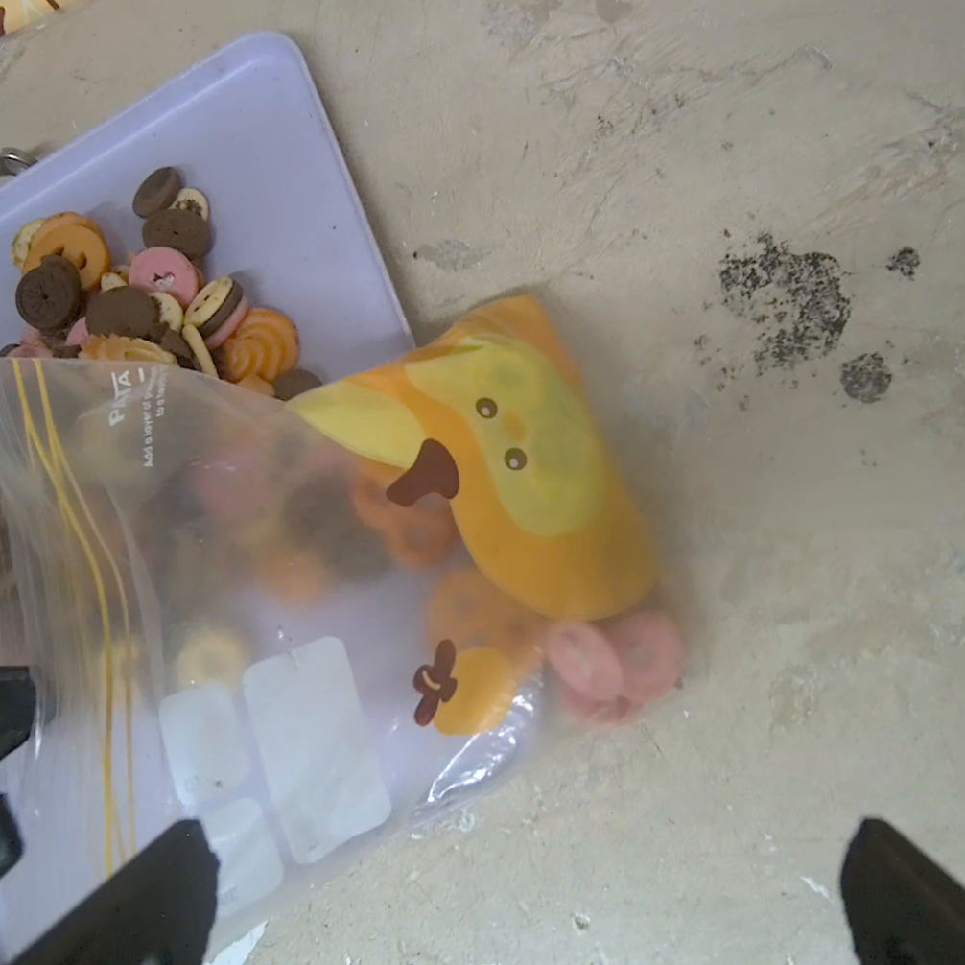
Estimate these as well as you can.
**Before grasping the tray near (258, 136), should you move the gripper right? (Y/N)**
N

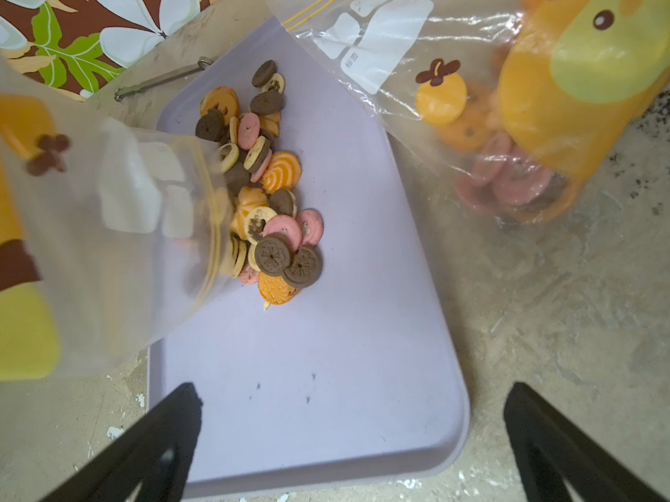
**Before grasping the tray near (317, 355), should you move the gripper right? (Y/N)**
N

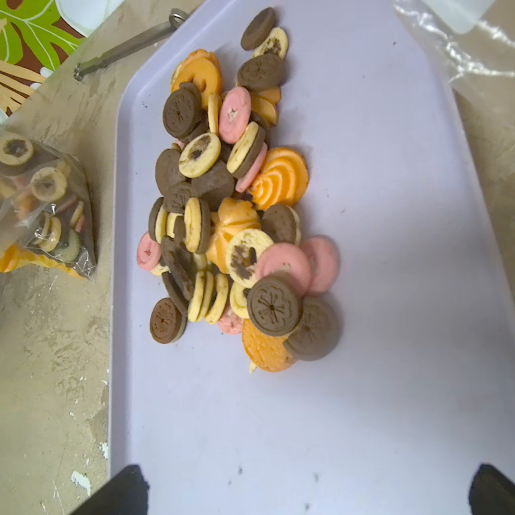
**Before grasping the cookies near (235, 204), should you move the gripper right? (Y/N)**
N

